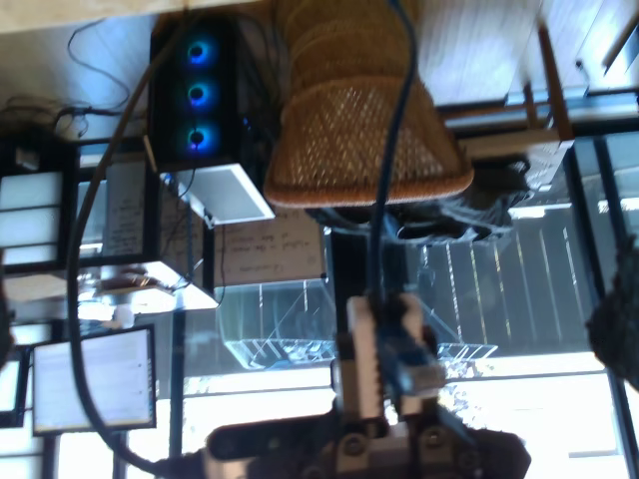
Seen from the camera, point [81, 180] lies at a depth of 2.55 m.
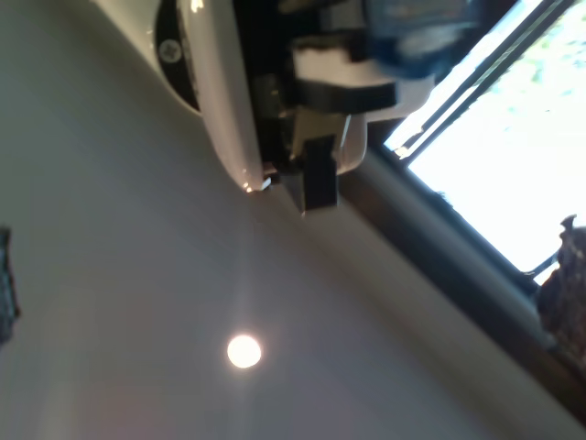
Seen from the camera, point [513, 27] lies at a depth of 2.47 m.
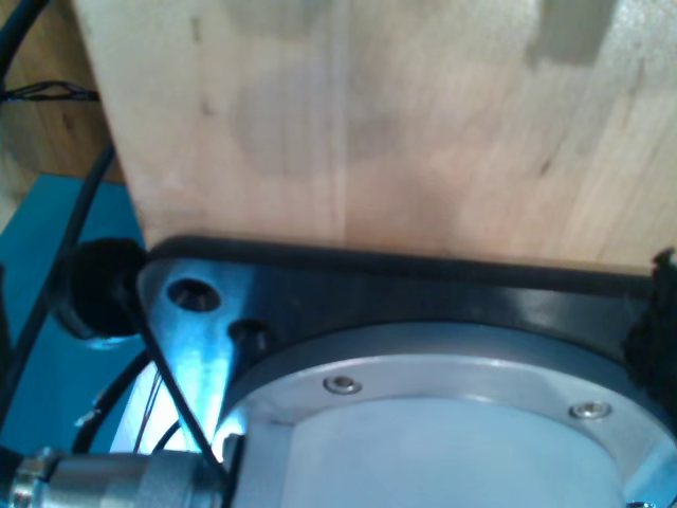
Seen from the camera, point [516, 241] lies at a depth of 0.13 m.
